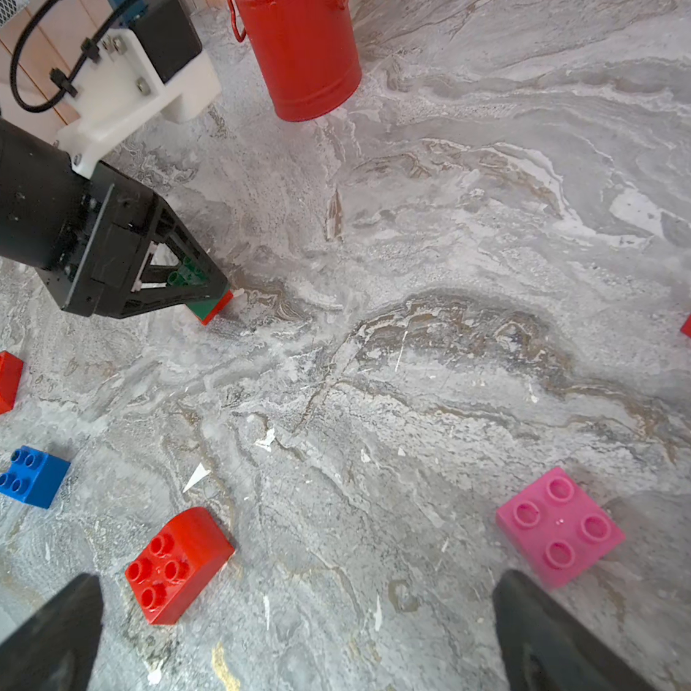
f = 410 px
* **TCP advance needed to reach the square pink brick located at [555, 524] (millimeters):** 59
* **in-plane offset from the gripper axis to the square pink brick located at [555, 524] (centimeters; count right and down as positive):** [10.1, 4.0]
